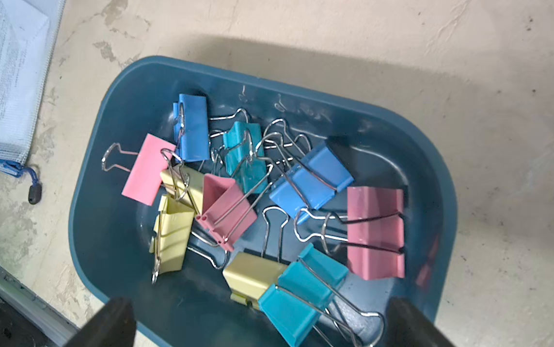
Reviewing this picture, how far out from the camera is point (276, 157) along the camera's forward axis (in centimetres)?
25.8

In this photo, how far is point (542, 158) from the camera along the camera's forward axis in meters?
0.20

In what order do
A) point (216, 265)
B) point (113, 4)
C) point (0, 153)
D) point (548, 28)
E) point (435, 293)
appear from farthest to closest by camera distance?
1. point (0, 153)
2. point (113, 4)
3. point (216, 265)
4. point (548, 28)
5. point (435, 293)

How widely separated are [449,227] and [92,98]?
0.35m

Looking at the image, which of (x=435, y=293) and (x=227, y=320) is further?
(x=227, y=320)

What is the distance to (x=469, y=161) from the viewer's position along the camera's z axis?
0.21m

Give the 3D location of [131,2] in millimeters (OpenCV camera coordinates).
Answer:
(-158, -172, 328)

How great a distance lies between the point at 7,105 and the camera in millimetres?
388

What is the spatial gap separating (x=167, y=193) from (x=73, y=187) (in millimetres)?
142

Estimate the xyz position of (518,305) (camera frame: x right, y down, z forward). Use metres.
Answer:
(0.136, 0.068, 0.203)

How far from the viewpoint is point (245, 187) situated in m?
0.24

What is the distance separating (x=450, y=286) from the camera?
0.709ft

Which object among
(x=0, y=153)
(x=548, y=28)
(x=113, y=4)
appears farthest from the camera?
(x=0, y=153)

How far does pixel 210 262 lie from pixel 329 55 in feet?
0.59

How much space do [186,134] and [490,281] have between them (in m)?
0.22

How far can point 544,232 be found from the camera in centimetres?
20.0

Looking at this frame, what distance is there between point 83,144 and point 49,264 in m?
0.12

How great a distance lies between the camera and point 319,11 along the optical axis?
252mm

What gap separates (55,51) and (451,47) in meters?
0.42

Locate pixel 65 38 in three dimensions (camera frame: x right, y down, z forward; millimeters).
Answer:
(-255, -151, 363)

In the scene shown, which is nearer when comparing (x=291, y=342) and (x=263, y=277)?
(x=291, y=342)

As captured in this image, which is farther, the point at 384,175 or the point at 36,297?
the point at 36,297

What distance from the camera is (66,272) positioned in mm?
336
